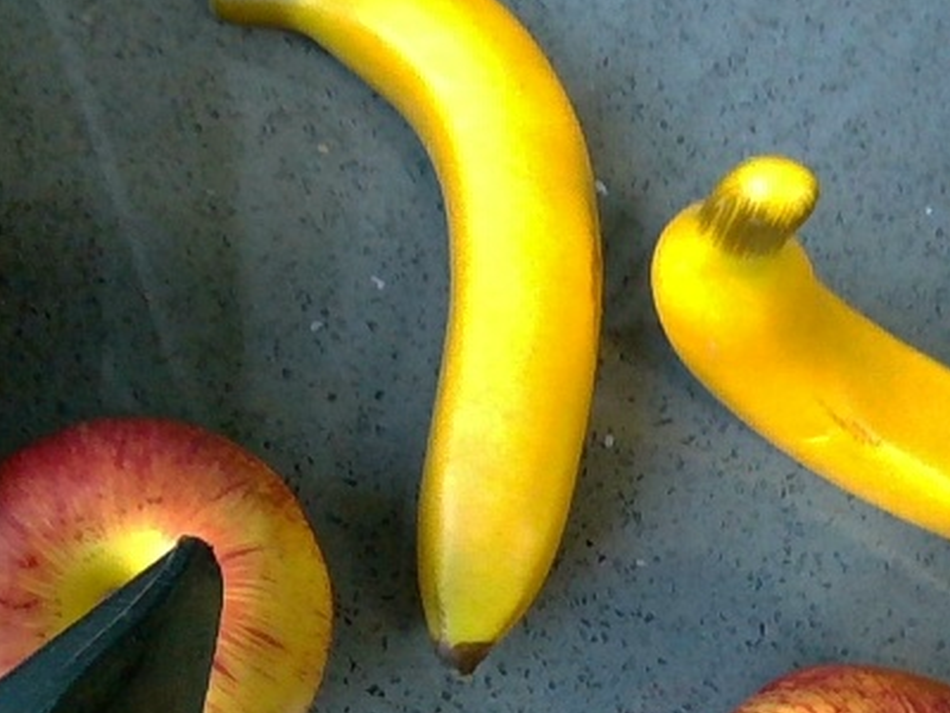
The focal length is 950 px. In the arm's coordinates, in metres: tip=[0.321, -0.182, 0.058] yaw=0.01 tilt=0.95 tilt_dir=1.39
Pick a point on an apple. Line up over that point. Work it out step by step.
Apple: at (65, 521)
Spot straight below the gripper: (383, 679)
Offset right in the picture ≈ -0.065 m
Offset up in the picture ≈ 0.018 m
Picture right, in the arm's axes = (cos(yaw), sin(yaw)) = (cos(0.01), sin(0.01)) = (1.000, 0.010)
Picture up, in the arm's axes = (-sin(yaw), cos(yaw)) = (-0.010, 1.000)
Move = offset right × picture right + offset up × picture up = -0.065 × (1.000, 0.010) + 0.018 × (-0.010, 1.000) = (-0.065, 0.017) m
Goal = tip + move = (0.321, -0.182) + (-0.065, 0.017) = (0.256, -0.165) m
Distance to move = √((-0.065)² + 0.017²) = 0.067 m
Lined up already (within 0.02 m)? 0.067 ≥ 0.02, so no
